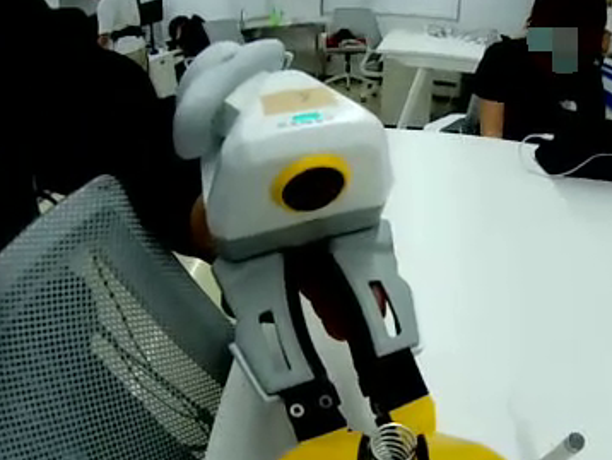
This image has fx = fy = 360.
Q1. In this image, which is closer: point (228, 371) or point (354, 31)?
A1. Point (228, 371)

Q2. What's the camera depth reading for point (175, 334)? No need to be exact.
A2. 248 mm

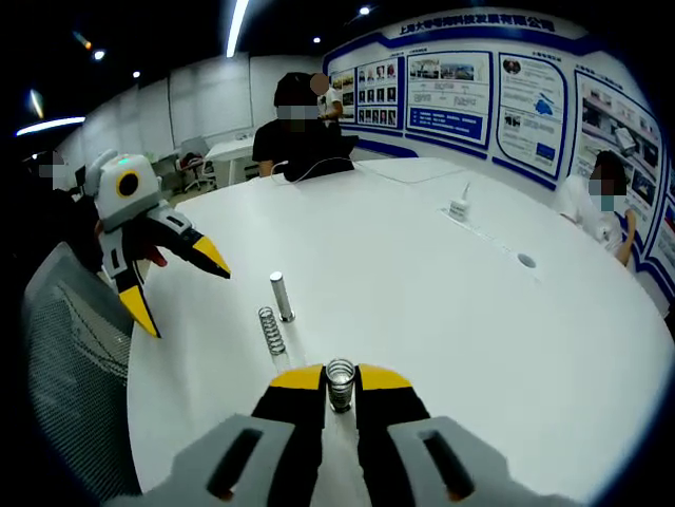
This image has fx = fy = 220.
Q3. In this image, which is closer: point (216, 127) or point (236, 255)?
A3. Point (236, 255)

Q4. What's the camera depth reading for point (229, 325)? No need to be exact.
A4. 209 mm

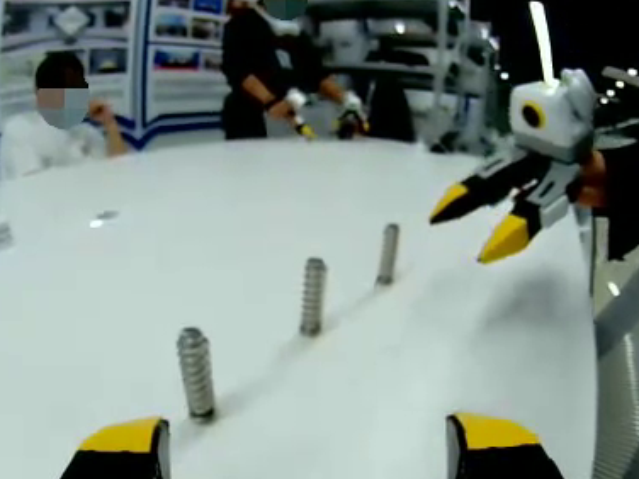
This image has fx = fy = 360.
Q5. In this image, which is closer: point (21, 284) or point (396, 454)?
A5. Point (396, 454)

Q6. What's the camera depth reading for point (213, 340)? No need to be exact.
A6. 241 mm

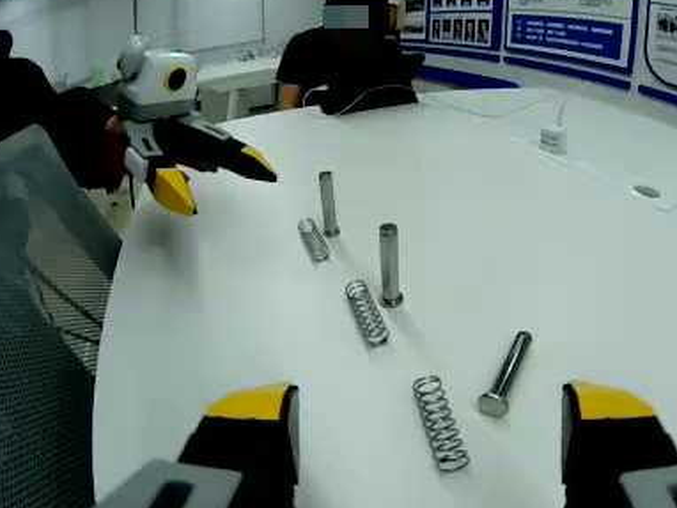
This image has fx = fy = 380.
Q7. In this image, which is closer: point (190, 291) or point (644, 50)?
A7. Point (190, 291)

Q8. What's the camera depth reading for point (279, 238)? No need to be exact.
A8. 342 mm

